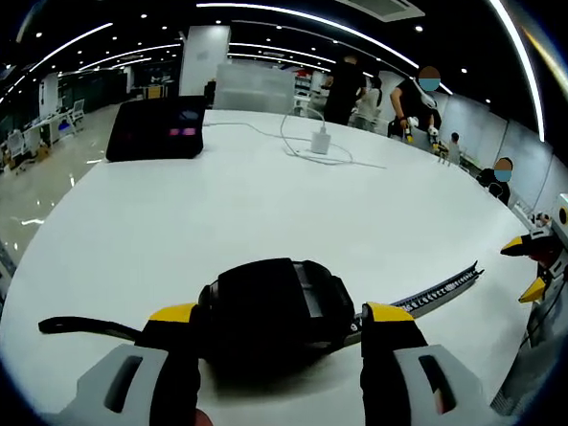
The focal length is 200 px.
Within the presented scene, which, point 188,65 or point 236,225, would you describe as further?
point 188,65

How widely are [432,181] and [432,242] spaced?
46.3 centimetres

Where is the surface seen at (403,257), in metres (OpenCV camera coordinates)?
(0.164, 0.061, 0.239)

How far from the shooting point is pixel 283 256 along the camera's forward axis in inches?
8.42

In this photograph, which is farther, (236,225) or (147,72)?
(147,72)

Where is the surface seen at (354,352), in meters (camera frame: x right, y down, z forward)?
(0.059, 0.117, 0.132)

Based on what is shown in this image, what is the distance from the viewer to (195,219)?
23.7 centimetres

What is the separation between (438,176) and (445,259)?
0.669 m

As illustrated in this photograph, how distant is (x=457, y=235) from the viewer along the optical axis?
1.031 ft

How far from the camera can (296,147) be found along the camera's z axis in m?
0.527

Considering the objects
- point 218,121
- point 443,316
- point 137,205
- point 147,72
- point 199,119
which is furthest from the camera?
point 147,72

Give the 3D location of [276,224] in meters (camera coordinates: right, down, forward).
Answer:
(-0.010, 0.014, 0.255)

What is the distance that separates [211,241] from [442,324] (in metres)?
0.283

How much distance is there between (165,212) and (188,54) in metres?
5.461

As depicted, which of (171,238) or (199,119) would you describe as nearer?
(171,238)

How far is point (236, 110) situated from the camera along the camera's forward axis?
39.69 inches

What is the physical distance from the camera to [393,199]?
1.248 ft

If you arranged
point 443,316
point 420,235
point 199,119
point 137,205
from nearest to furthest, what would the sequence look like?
1. point 443,316
2. point 137,205
3. point 420,235
4. point 199,119

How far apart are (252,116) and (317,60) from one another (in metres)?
5.889

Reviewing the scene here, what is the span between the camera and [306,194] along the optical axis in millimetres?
328

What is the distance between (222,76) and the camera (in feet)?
2.941

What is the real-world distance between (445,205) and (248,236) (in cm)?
54.0

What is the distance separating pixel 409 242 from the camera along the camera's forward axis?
0.267 m
